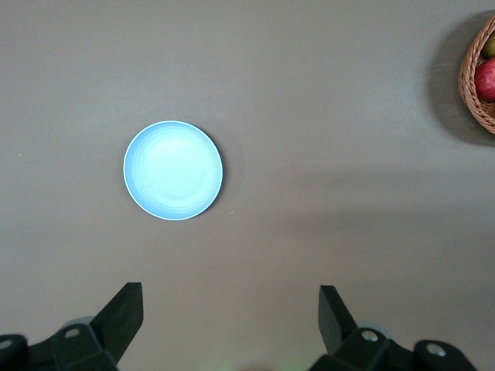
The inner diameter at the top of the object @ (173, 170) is 18.6 centimetres.
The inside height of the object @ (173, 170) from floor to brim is 1.6 centimetres.
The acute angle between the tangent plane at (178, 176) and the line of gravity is 89°.
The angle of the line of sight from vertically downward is 8°.
